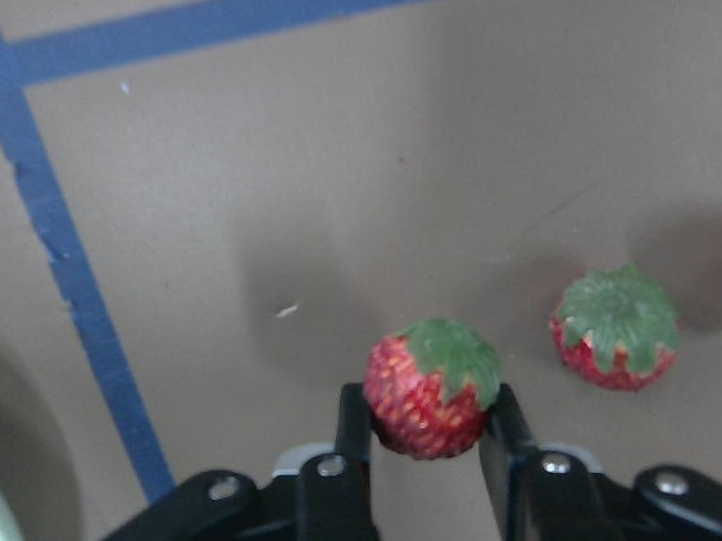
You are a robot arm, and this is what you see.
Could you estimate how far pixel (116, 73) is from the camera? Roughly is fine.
It's roughly 14 cm from the lens.
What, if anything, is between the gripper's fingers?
a strawberry with a green top
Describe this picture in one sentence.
A black two-fingered gripper holds a red strawberry with a green cap above a grayish-brown surface marked with blue tape, with another strawberry lying to the right.
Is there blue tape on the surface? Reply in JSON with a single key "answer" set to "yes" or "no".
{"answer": "yes"}
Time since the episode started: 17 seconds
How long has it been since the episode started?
It has been 17 seconds since the episode started.
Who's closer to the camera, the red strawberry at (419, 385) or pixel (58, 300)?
Pretty sure it's the red strawberry at (419, 385).
